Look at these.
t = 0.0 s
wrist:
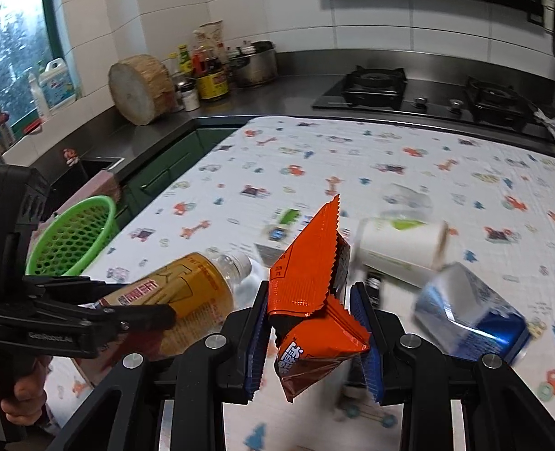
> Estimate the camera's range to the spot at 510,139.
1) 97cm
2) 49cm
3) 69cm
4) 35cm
2) 49cm
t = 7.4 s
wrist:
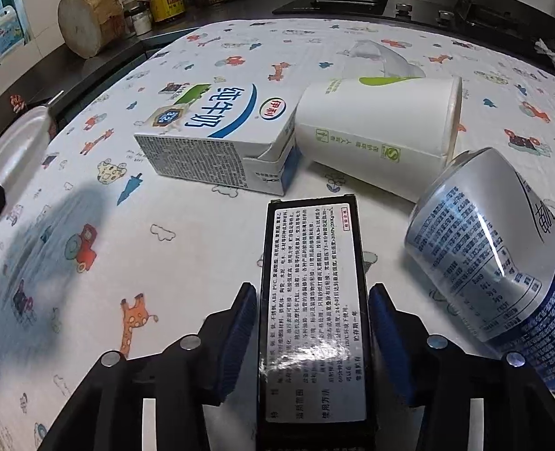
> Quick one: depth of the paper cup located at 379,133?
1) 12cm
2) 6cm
1) 12cm
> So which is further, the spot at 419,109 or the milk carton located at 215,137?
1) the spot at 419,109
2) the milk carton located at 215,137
2) the milk carton located at 215,137
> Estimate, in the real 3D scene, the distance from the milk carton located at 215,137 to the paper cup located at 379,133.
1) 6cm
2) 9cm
2) 9cm
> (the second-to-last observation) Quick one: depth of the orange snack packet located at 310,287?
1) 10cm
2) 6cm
1) 10cm
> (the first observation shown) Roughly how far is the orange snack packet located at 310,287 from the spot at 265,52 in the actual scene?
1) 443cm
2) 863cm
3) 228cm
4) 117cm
4) 117cm
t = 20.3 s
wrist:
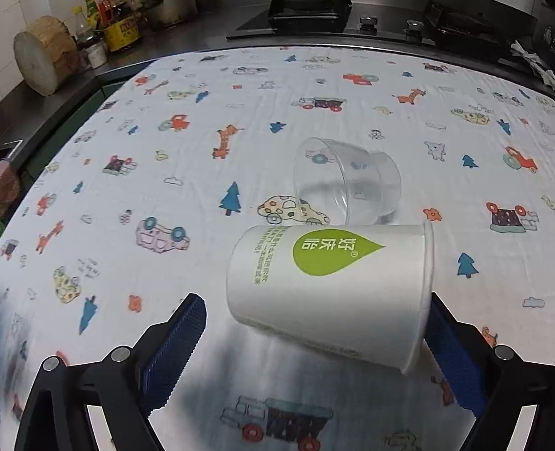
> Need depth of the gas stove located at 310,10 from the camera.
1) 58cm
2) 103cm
1) 58cm
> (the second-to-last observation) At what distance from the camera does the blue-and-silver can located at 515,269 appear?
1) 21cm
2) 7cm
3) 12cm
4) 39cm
2) 7cm
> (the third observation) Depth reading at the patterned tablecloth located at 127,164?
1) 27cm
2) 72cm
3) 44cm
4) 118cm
1) 27cm
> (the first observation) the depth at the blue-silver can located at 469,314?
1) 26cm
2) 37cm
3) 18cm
3) 18cm
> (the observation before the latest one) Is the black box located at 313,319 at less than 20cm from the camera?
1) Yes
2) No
1) Yes
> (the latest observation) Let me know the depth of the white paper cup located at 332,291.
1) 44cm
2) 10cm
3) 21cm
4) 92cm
2) 10cm
